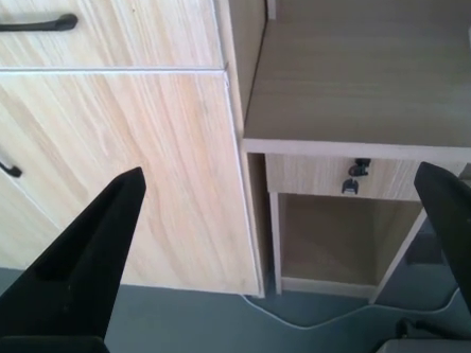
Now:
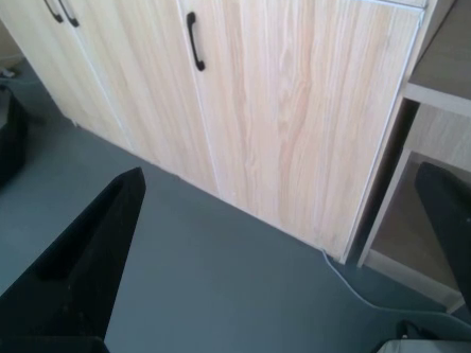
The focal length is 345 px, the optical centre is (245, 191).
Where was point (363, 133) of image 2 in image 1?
[222, 191]
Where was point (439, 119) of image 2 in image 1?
[288, 162]
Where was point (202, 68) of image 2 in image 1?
[17, 173]
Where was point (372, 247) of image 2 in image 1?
[283, 275]
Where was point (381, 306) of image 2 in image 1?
[312, 325]
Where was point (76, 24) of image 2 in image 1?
out of view
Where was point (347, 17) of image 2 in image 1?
[150, 92]
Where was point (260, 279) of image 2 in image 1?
[187, 350]
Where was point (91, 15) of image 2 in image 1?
out of view
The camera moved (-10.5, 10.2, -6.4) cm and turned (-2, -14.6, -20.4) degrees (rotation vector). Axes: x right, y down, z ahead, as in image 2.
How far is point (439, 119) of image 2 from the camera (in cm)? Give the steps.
In image 1: (288, 162)
Lens distortion: small
With the camera's turn undone = (288, 162) rotated by (2, 14.6, 20.4) degrees = (391, 182)
Disparity in y = 182 - 119 = 63 px
Pixels from centre = 182 - 191 = -9 px
Depth = (focal length * move down - pixels from centre * move ahead) / disparity = (345 * 10.2 - (-9) * (-6.4)) / 63 = (3519 - 57.6) / 63 = 3461.4 / 63 = 54.9 cm
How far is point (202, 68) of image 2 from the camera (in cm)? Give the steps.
In image 1: (17, 173)
Lens distortion: small
With the camera's turn undone = (17, 173) rotated by (2, 14.6, 20.4) degrees = (144, 108)
Disparity in x = 144 - 202 = -58 px
Pixels from centre = 144 - 245 = -101 px
Depth = (focal length * move right - pixels from centre * move ahead) / disparity = (345 * (-10.5) - (-101) * (-6.4)) / (-58) = (-3622.5 - 646.4) / (-58) = -4268.9 / (-58) = 73.6 cm
